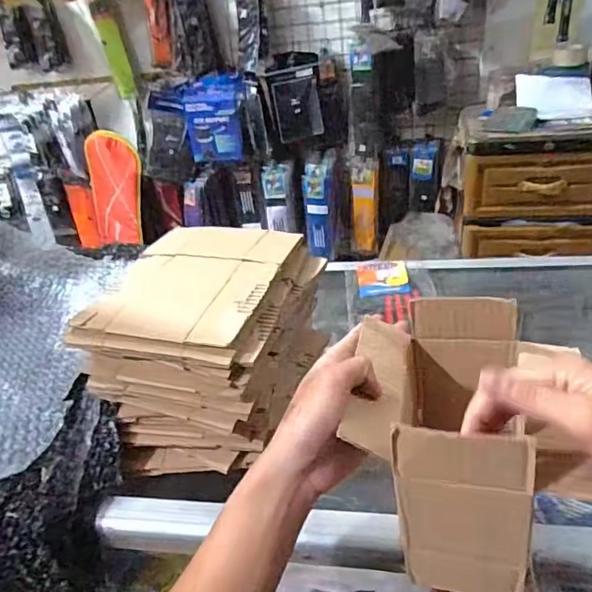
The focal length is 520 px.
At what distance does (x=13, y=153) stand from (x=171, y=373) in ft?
6.574

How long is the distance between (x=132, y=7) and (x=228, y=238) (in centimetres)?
161.6

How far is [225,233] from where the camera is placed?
1.937 ft

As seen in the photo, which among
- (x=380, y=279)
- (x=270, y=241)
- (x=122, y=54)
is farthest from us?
(x=122, y=54)

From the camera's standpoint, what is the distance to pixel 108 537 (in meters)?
0.437

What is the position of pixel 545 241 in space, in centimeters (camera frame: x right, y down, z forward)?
(73.1, -16.1, 153.6)

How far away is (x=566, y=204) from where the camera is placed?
1484 mm

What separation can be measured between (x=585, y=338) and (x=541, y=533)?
13.66 inches

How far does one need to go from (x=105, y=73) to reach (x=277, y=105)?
0.713 m

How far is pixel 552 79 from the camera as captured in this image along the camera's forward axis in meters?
1.592

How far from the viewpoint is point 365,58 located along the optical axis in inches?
66.52

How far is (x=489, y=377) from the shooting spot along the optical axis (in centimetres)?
28.0

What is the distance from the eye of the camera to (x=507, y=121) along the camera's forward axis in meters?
1.495

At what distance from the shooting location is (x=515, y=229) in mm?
1551

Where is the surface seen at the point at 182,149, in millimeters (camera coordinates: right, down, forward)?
(-409, -528, 1895)

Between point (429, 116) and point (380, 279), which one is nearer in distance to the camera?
point (380, 279)

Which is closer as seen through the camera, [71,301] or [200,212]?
[71,301]

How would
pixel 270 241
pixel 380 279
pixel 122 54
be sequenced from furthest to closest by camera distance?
1. pixel 122 54
2. pixel 380 279
3. pixel 270 241

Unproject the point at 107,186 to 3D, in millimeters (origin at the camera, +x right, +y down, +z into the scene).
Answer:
(-706, -410, 1963)

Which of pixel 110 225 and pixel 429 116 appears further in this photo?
pixel 110 225

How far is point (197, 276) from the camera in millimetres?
506

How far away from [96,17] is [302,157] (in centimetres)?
86.8

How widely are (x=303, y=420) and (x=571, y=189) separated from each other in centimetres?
142.7
